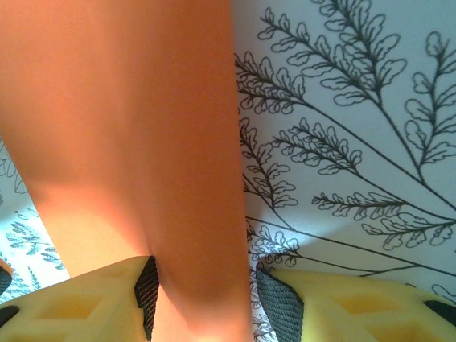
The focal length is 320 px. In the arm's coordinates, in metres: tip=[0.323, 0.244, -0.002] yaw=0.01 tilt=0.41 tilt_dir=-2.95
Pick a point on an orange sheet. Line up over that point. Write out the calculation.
Orange sheet: pixel (97, 55)
Spot straight below the gripper: (221, 268)
Offset right in the picture ≈ -0.028 m
Offset up in the picture ≈ 0.061 m
Picture right, in the arm's axes = (cos(yaw), sin(yaw)) = (cos(0.01), sin(0.01)) = (1.000, 0.010)
Picture up, in the arm's axes = (-sin(yaw), cos(yaw)) = (-0.010, 1.000)
Move = offset right * picture right + offset up * picture up = -0.028 * (1.000, 0.010) + 0.061 * (-0.010, 1.000) = (-0.029, 0.061) m
Target = tip + move = (0.323, 0.244) + (-0.029, 0.061) = (0.294, 0.305) m
Length of the move = sqrt((-0.029)^2 + 0.061^2) = 0.068 m
Lined up to begin with (within 0.02 m)? 0.068 >= 0.02, so no
